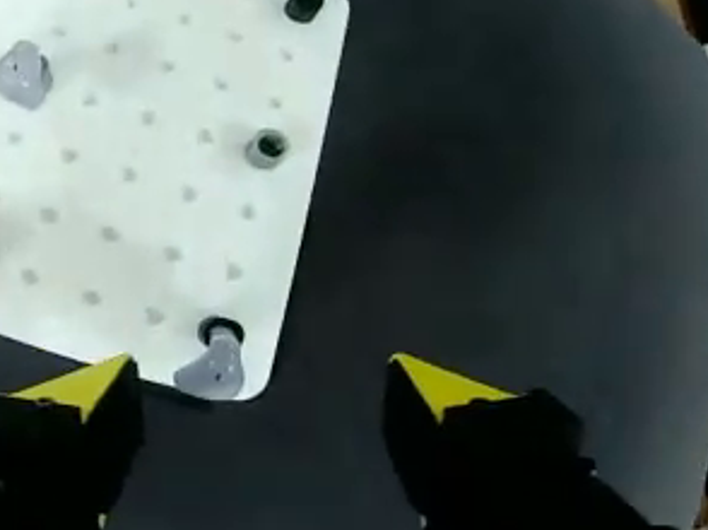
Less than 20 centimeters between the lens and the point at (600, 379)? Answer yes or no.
No

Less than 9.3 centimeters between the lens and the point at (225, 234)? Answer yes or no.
No

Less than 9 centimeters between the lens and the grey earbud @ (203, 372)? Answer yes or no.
No

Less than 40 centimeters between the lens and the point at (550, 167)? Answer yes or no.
Yes

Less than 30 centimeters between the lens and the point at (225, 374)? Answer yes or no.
Yes

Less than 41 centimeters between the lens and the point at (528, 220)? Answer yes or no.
Yes

